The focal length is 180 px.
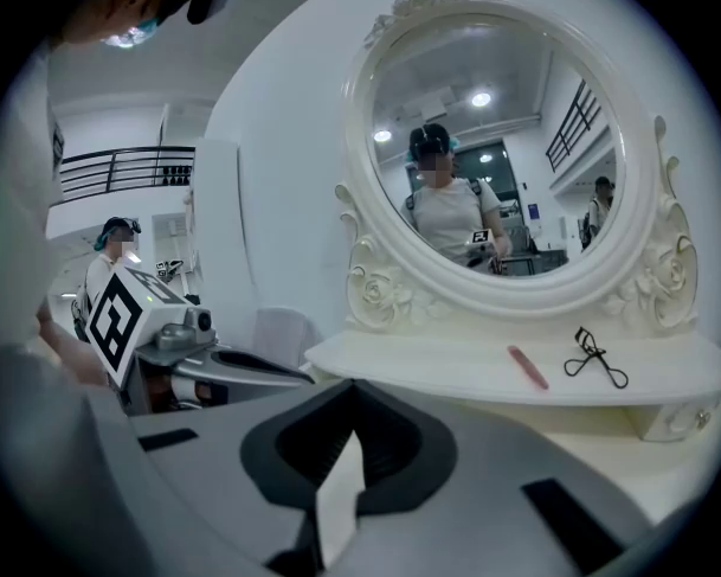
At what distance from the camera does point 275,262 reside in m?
0.672

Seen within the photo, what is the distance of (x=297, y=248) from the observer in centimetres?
55.9

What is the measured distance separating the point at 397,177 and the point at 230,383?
1.222 ft

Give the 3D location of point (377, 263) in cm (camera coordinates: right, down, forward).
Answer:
(3.2, -4.7, 33.7)

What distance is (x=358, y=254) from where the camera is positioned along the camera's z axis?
355 millimetres

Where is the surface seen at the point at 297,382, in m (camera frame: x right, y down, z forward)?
(-0.047, 0.071, 0.121)

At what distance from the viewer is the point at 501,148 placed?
196 mm

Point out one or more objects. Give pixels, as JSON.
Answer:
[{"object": "pink stick", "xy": [527, 367]}, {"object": "oval mirror", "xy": [484, 142]}, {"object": "black eyelash curler", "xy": [597, 352]}]

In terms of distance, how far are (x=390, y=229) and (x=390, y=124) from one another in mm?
228

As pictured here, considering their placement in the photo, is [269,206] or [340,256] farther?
[269,206]

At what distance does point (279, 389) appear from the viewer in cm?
10.9

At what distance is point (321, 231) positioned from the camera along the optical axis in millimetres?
476

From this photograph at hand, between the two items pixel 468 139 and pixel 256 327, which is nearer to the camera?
pixel 468 139

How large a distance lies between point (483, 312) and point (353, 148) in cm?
38.0

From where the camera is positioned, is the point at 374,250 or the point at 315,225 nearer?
the point at 374,250

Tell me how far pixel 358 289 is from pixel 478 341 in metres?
0.245

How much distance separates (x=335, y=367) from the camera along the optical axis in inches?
10.44

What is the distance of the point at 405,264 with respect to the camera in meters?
0.288
